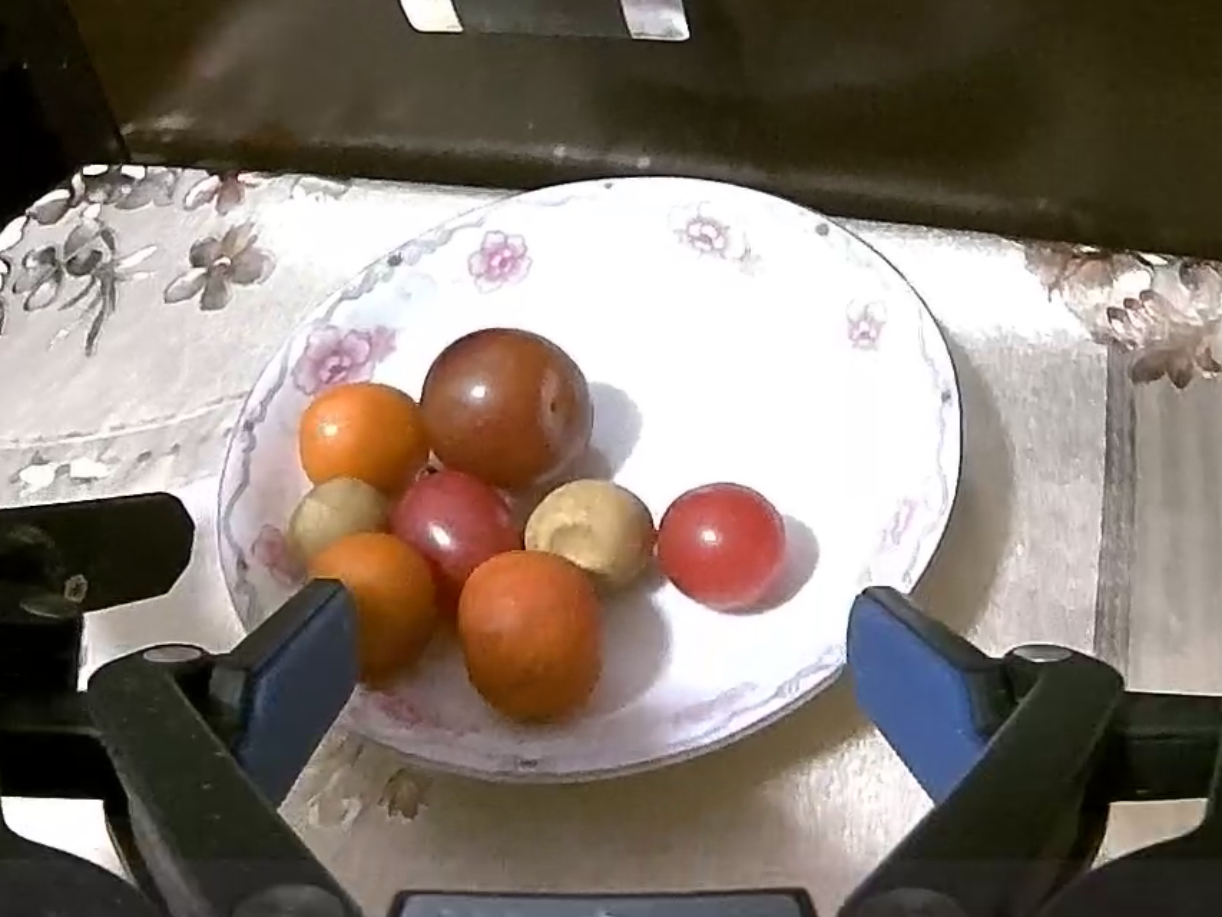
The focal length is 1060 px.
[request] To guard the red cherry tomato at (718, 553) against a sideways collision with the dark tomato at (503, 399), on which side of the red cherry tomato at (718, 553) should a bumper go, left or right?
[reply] left
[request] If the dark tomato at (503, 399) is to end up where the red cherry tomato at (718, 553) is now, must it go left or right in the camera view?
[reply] right
